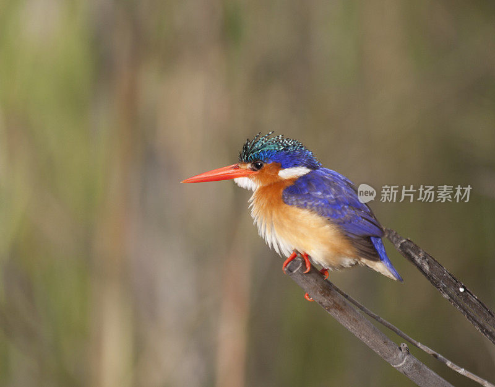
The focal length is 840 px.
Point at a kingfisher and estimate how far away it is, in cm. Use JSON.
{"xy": [306, 207], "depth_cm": 39.9}
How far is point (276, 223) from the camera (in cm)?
40.6
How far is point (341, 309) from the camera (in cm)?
34.3
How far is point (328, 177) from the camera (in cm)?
40.6
